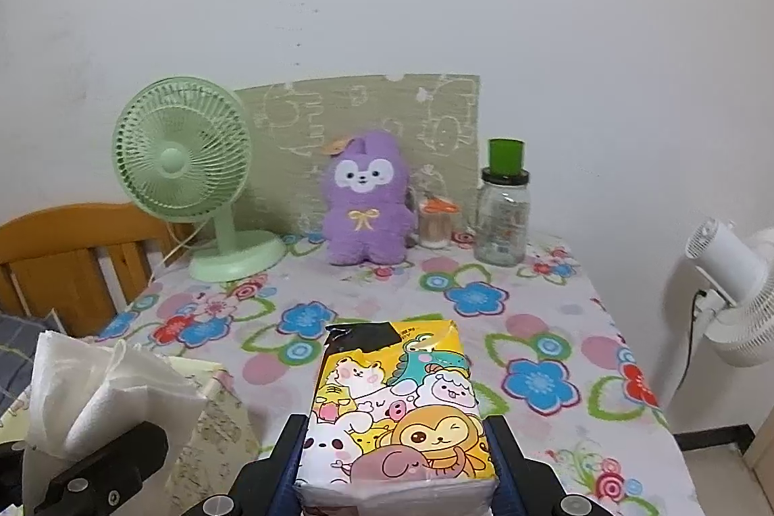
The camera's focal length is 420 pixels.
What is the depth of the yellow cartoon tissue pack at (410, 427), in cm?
11.2
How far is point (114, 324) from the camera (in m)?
0.52
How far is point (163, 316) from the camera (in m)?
0.53
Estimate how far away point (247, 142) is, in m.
0.49
